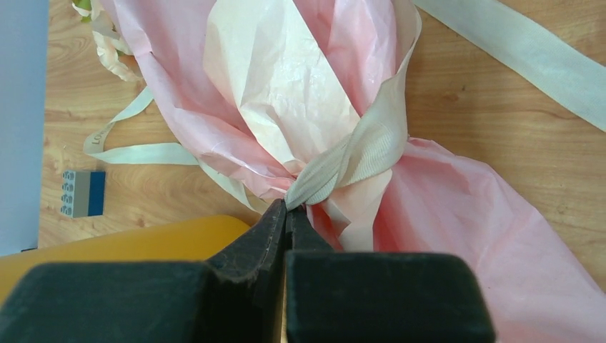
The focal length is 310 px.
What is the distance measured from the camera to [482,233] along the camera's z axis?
0.589 feet

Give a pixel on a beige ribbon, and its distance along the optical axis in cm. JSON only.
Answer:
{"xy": [361, 153], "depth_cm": 12.0}

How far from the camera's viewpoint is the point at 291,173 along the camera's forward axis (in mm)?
140

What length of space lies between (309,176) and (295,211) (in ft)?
0.050

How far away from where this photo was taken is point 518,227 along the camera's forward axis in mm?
173

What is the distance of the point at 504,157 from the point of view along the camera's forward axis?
7.08 inches

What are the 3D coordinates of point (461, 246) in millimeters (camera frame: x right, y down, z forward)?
(95, 45, 180)

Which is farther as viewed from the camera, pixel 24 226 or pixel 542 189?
pixel 24 226

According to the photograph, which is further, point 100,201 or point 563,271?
point 100,201

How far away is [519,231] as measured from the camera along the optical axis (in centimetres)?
17.3

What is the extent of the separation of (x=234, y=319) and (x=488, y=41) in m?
0.211

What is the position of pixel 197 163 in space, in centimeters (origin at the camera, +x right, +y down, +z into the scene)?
(-11.0, -0.6, 32.9)

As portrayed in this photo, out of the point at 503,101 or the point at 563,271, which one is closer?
the point at 563,271

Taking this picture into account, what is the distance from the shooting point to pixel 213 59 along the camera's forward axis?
0.487 ft

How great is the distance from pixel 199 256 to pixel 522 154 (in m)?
0.213

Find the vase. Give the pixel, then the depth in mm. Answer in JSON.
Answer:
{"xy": [121, 246], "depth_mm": 191}

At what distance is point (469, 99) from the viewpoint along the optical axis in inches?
7.51

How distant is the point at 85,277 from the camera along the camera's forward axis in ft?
0.108

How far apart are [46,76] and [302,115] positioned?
659 mm
